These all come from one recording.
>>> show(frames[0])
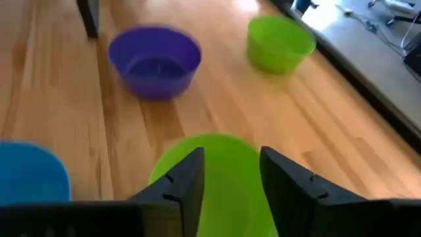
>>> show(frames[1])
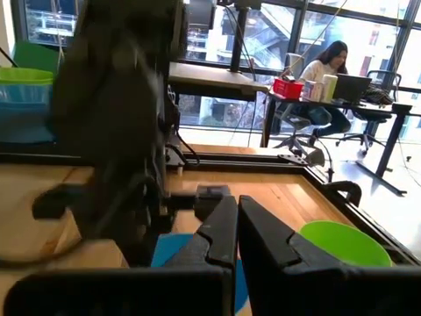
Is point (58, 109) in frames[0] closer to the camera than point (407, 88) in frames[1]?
Yes
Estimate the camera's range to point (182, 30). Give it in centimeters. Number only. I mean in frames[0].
39.4
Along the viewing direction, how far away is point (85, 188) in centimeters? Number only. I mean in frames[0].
20.4
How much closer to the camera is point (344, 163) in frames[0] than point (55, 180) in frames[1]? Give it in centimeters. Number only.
26.2
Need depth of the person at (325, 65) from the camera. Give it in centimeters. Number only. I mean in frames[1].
259.2
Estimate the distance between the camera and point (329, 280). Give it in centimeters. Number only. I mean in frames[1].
4.0
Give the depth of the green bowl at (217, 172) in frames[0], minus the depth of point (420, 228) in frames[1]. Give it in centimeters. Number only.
-200.1
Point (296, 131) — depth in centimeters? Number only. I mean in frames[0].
29.4
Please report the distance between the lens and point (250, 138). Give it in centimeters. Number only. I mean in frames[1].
338.1
